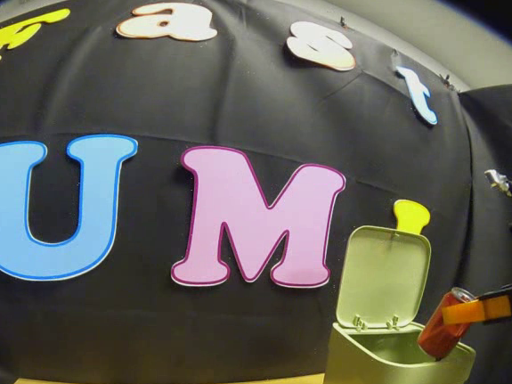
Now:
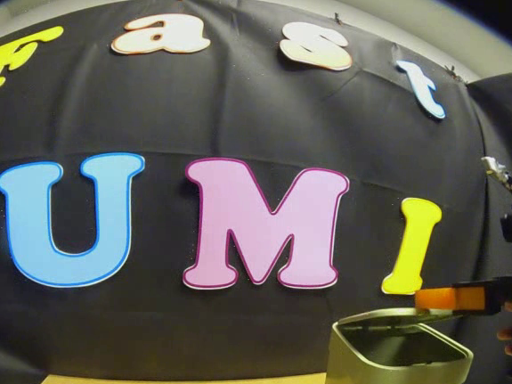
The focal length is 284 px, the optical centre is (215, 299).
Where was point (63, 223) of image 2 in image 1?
[42, 208]
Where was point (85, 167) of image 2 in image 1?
[72, 149]
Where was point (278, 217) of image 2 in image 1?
[274, 212]
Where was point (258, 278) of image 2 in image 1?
[251, 275]
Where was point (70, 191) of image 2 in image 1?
[53, 173]
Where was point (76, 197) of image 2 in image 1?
[59, 180]
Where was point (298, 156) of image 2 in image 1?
[297, 151]
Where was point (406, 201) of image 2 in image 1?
[398, 203]
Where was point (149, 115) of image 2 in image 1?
[146, 98]
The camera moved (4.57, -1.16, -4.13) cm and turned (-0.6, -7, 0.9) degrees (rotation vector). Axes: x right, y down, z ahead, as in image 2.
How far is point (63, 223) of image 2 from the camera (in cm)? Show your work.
In image 1: (42, 208)
Lens distortion: too large to triangulate
Estimated depth: about 49.3 cm
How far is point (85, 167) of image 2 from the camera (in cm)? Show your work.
In image 1: (72, 149)
Lens distortion: too large to triangulate
Estimated depth: about 45.9 cm
